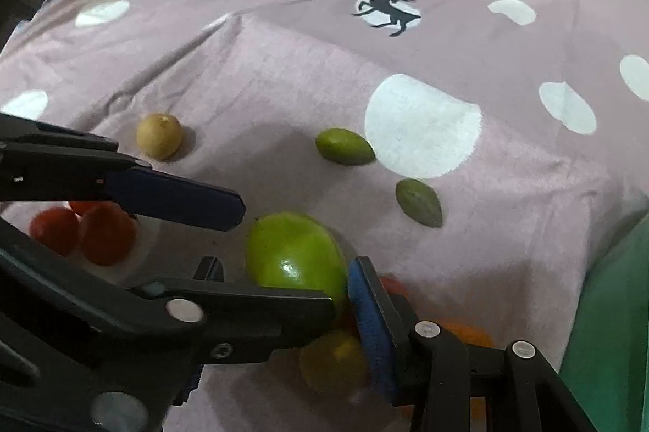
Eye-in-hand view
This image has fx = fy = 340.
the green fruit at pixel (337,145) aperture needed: 1.9 centimeters
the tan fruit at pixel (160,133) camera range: 18.5 centimeters
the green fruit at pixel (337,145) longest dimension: 3.4 centimeters
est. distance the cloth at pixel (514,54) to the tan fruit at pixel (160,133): 32.7 centimeters
